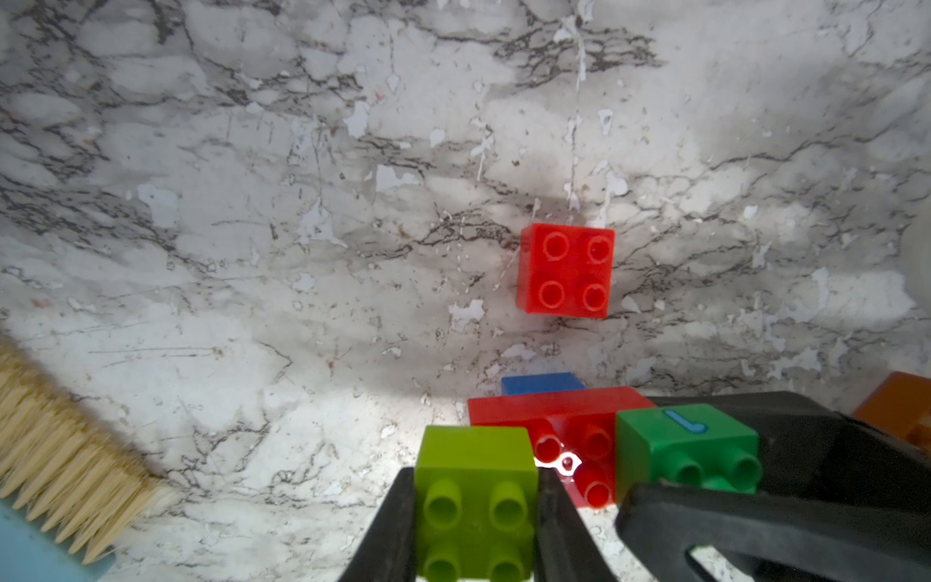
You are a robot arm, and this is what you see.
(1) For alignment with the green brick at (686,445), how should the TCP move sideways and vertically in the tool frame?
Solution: 5.7 cm right, 1.6 cm up
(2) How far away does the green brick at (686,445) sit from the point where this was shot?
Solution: 8.6 cm
